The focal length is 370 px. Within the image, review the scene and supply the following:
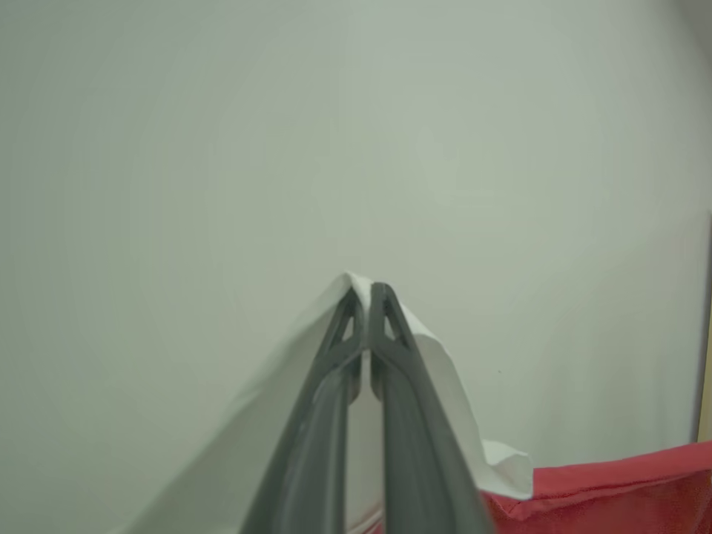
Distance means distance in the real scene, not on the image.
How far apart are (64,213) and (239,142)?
8.54 inches

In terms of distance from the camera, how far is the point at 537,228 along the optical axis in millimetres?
773

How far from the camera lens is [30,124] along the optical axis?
37.9cm

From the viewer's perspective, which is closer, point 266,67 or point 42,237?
point 42,237

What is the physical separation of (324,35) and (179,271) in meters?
0.411

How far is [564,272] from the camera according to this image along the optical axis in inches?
32.13

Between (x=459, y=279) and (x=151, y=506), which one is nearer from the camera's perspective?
(x=151, y=506)

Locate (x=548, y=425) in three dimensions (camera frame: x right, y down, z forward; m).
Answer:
(0.392, 0.323, 0.733)

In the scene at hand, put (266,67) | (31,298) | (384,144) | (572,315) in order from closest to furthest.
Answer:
1. (31,298)
2. (266,67)
3. (384,144)
4. (572,315)

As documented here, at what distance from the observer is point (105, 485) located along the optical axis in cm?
38.9

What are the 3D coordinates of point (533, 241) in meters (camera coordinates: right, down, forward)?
(0.380, -0.055, 0.767)

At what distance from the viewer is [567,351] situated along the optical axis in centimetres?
79.5

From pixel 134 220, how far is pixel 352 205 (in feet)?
0.950

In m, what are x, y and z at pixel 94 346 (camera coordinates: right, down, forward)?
(-0.289, 0.088, 0.397)

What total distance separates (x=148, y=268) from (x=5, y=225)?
144 millimetres

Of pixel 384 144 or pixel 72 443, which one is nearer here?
pixel 72 443

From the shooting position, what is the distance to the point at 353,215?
55.3 cm

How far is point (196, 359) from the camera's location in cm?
44.2

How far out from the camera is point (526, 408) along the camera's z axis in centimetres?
71.1

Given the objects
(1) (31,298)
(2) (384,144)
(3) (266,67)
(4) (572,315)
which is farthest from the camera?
(4) (572,315)

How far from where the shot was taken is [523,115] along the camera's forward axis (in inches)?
29.89

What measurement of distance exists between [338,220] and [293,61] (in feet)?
0.794

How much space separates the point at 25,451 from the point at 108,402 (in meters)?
0.085
